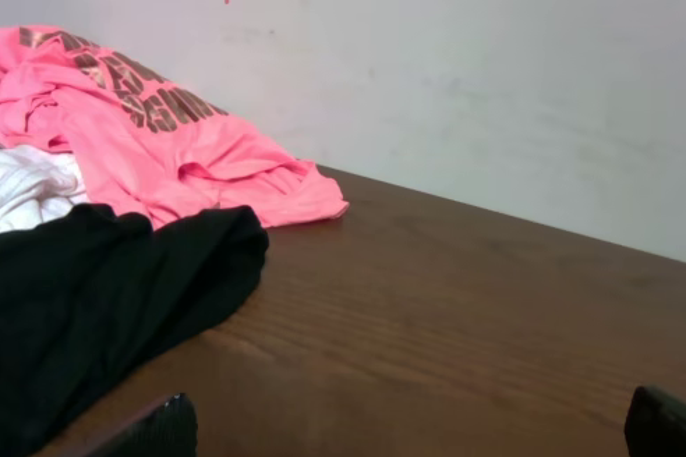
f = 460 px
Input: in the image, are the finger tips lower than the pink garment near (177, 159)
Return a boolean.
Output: True.
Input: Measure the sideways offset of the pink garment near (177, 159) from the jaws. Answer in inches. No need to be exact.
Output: It's 9 inches left.
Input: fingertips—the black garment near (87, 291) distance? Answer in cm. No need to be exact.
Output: Estimated at 24 centimetres.
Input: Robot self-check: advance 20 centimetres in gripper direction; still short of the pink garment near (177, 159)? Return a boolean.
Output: true
